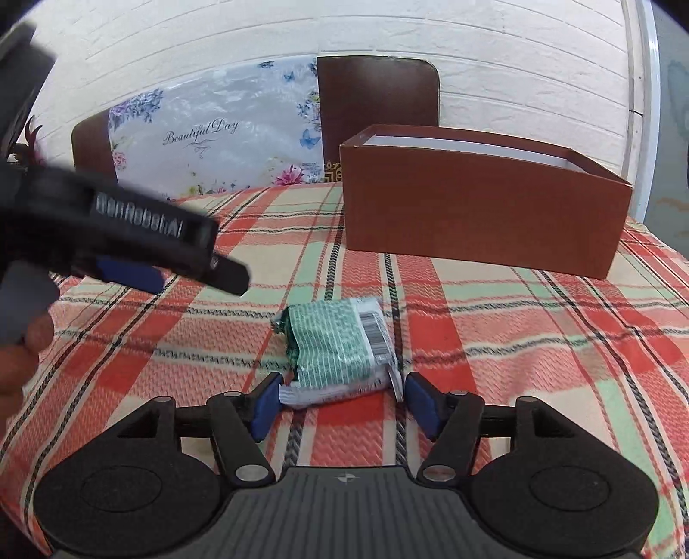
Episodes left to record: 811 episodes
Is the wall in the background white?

Yes

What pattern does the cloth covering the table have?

It has a plaid pattern of crossing stripes.

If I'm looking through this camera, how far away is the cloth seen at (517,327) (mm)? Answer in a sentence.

It's roughly 196 mm from the lens.

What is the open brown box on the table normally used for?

Storage

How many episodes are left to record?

811 episodes

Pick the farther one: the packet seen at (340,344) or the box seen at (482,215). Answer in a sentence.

It's the box.

